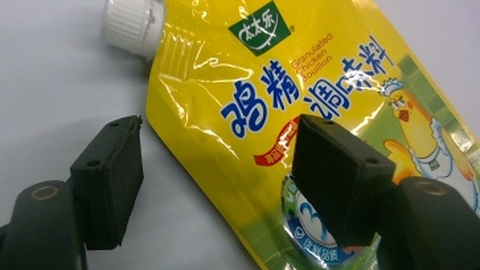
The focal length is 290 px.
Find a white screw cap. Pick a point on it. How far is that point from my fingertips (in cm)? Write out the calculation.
Where the fingertips would meet: at (212, 139), depth ≈ 10.8 cm
White screw cap: at (132, 24), depth ≈ 10.5 cm
Ahead = object depth - fingertip depth = 10.5 - 10.8 = -0.3 cm
Right of the fingertips ≈ -2.9 cm
Down from the fingertips ≈ -4.2 cm
Total distance = sqrt(ahead^2 + right^2 + down^2) = sqrt((-0.3)^2 + (-2.9)^2 + (-4.2)^2) = 5.1 cm
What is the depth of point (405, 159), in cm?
13.4
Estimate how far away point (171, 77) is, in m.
0.114
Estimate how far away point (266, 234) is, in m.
0.114
